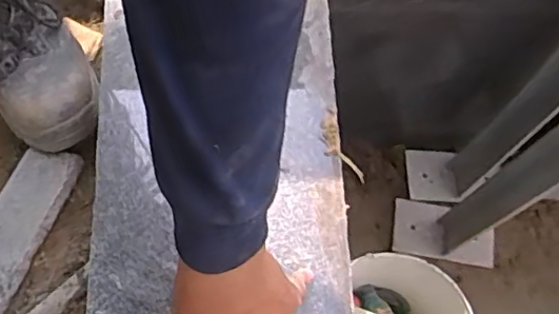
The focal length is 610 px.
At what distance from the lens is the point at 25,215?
1.915ft

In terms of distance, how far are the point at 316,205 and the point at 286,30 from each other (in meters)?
0.29

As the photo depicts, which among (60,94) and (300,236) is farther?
(60,94)

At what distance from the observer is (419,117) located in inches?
70.80

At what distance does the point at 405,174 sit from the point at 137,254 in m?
1.34

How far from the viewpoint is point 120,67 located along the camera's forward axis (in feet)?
1.82

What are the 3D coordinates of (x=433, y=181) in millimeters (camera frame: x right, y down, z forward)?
(410, 71, 1747)

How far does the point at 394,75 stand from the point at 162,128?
5.279 feet

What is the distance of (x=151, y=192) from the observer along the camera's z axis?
51.7 centimetres

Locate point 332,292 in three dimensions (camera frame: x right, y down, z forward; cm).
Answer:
(4.1, 10.9, 49.7)

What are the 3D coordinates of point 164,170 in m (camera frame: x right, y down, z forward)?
(-0.059, 0.007, 0.308)

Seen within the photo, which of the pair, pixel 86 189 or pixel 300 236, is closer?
pixel 300 236

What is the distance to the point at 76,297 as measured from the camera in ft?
1.80

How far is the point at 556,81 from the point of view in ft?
4.45

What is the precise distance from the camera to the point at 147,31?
0.834 feet

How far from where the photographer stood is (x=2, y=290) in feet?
1.78

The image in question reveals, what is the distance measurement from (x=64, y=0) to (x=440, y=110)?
1233 mm

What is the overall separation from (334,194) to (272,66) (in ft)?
0.90

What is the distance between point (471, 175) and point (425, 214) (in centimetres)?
15.1

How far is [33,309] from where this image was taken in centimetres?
54.6
